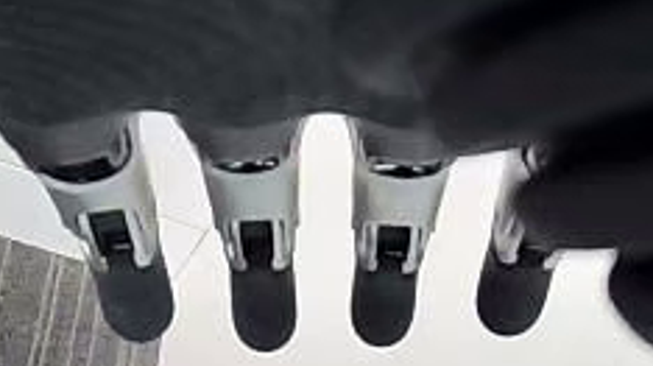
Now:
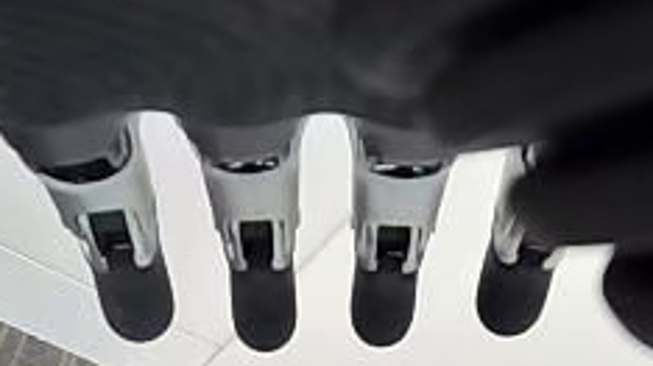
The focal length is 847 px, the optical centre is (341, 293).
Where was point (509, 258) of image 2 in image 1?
on the gripper
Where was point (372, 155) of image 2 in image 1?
on the gripper
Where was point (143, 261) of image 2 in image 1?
on the gripper
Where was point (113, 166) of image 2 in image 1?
on the gripper
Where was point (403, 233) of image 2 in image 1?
on the gripper
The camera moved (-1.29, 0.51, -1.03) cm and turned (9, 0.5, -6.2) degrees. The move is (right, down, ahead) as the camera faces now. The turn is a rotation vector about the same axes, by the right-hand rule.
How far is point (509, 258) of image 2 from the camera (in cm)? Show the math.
Same point in image 1: it moves with the camera, so can't triangulate
Estimated depth ≈ 14.5 cm
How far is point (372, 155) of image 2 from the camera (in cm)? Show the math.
Same point in image 1: it moves with the camera, so can't triangulate
Estimated depth ≈ 12.9 cm
